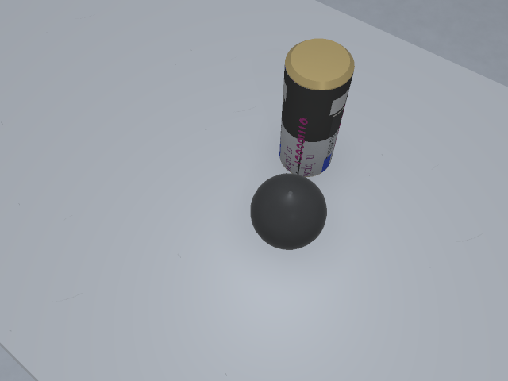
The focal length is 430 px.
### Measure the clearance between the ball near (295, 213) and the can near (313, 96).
2.2 cm.

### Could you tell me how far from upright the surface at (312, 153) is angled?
0°.

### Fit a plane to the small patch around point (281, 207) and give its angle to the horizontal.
24°.

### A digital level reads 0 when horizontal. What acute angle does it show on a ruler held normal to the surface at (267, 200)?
54°.

